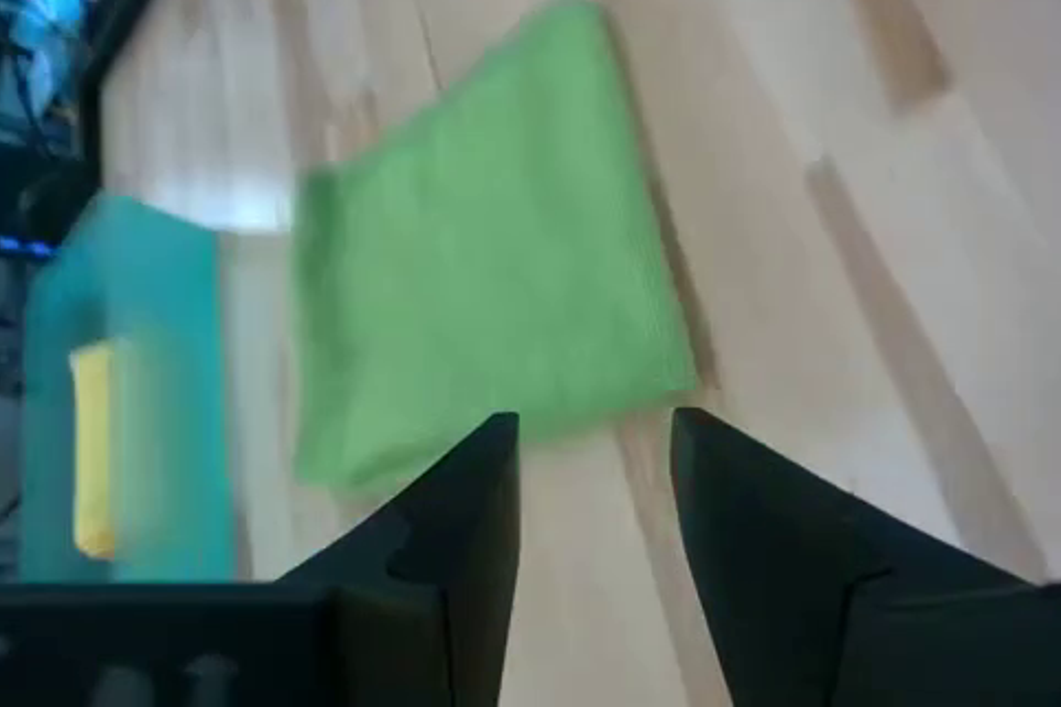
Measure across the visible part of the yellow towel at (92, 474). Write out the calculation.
True size: about 13.9 cm
Edges: (91, 347), (93, 556)
Size in the image = sqrt((93 - 91)^2 + (556 - 347)^2) = 209 px
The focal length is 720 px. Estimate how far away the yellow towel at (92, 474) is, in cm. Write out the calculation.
Distance = focal length * true size / size in the image = 720 * 13.9 / 209 = 47.9 cm
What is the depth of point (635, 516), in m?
0.229
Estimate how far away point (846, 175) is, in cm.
19.6
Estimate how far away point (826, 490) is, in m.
0.076
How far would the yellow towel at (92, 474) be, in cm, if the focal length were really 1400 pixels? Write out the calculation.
Distance = focal length * true size / size in the image = 1400 * 13.9 / 209 = 93.1 cm
